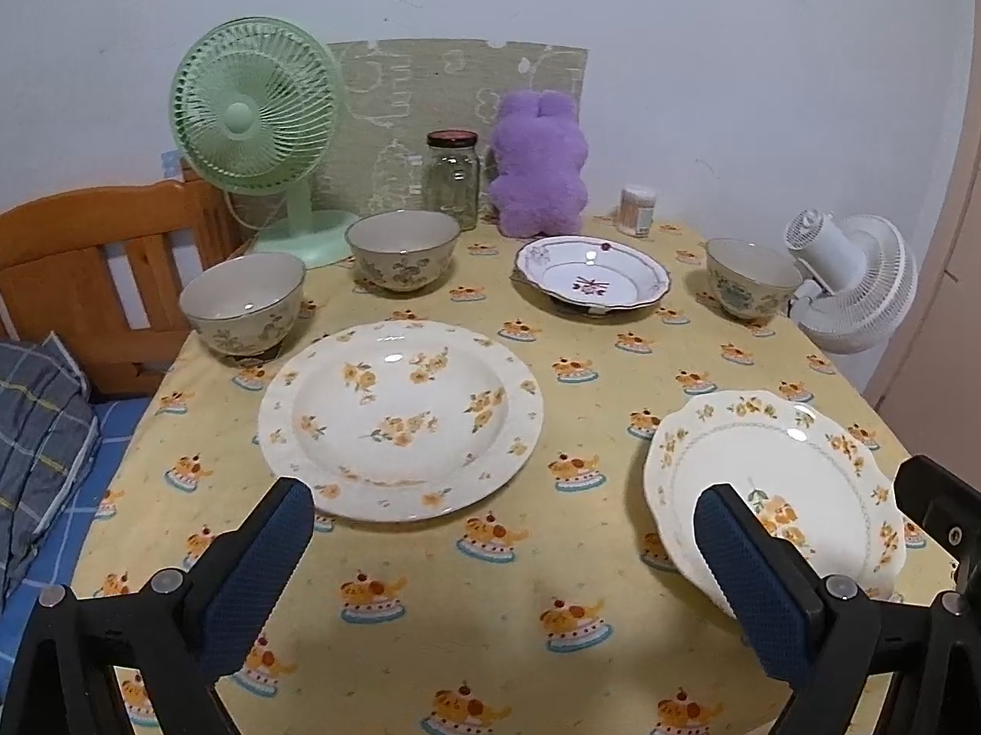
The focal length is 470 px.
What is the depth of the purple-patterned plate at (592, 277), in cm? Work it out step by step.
Actual span: about 17.5 cm
Edge pixels: (516, 260), (669, 291)
Span in the image = sqrt((669 - 516)^2 + (291 - 260)^2) = 156 px
Distance from the camera = focal length * actual span / span in the image = 470 * 17.5 / 156 = 52.7 cm
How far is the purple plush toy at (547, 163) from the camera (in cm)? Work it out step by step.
Actual span: about 13.4 cm
Edge pixels: (491, 162), (585, 164)
Span in the image = sqrt((585 - 491)^2 + (164 - 162)^2) = 94 px
Distance from the camera = focal length * actual span / span in the image = 470 * 13.4 / 94 = 67.0 cm
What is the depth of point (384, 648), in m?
0.21
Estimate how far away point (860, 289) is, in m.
0.66
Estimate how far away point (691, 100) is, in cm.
67.1
